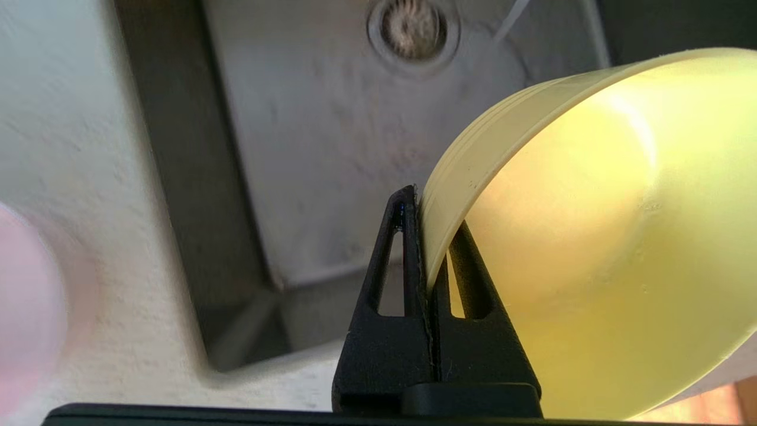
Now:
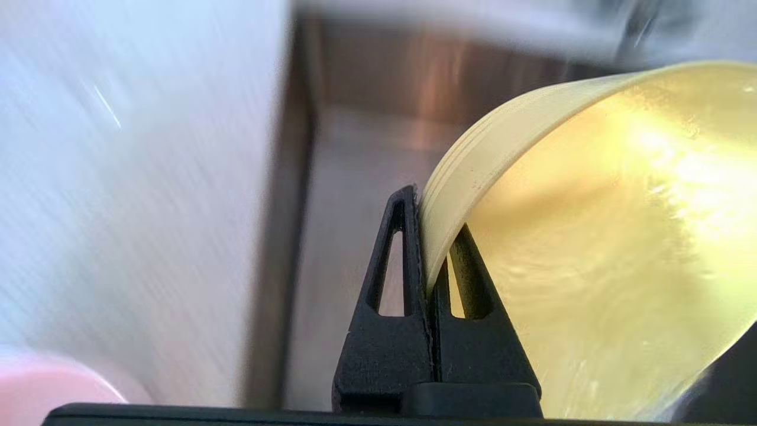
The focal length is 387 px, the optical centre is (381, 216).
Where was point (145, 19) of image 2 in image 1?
out of view
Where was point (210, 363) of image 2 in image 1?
[87, 183]
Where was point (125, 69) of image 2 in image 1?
out of view
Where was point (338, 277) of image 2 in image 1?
[265, 129]
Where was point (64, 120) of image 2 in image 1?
out of view
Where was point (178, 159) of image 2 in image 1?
out of view
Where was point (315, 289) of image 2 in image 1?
[245, 148]
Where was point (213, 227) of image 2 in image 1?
[25, 38]
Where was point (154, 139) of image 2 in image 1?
out of view
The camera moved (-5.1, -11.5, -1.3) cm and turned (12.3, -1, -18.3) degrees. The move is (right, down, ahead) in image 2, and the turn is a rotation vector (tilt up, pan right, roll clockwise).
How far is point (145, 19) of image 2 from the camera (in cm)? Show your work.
Same point in image 1: out of view, so can't triangulate
Estimated depth ≈ 27.4 cm
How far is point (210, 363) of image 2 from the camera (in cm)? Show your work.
Same point in image 1: (87, 183)
Lens distortion: small
Without the rotation = (87, 183) rotated by (-12.3, 1, 18.3) degrees = (115, 178)
Parallax in y = 178 - 363 = -185 px
Pixels from centre = 178 - 216 = -38 px
Depth = (focal length · move down - pixels from centre · move ahead) / parallax = (387 · (-11.5) - (-38) · (-1.3)) / (-185) = (-4450.5 - 49.4) / (-185) = -4499.9 / (-185) = 24.3 cm
